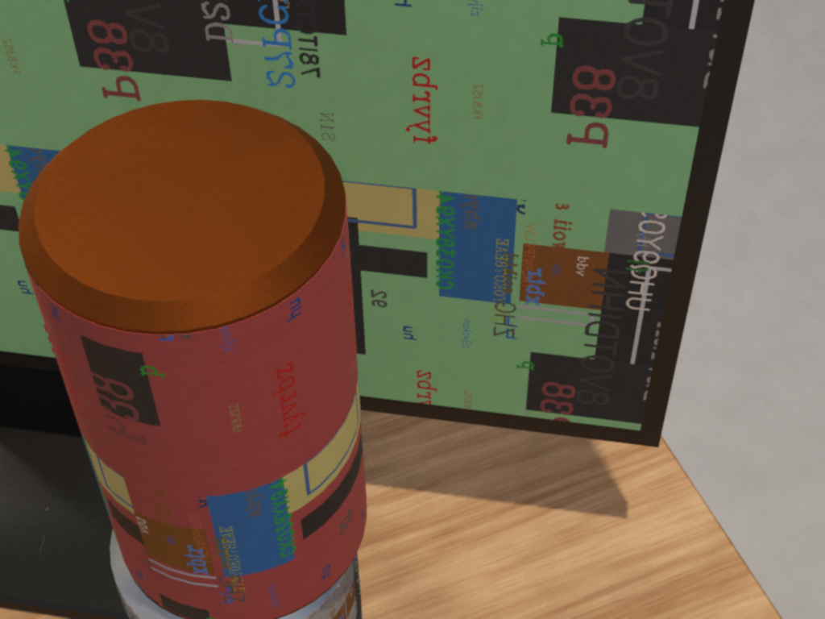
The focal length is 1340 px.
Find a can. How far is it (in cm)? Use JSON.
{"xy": [208, 350], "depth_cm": 25.6}
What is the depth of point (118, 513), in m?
0.32
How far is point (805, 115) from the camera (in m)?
2.14
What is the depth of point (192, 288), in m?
0.25
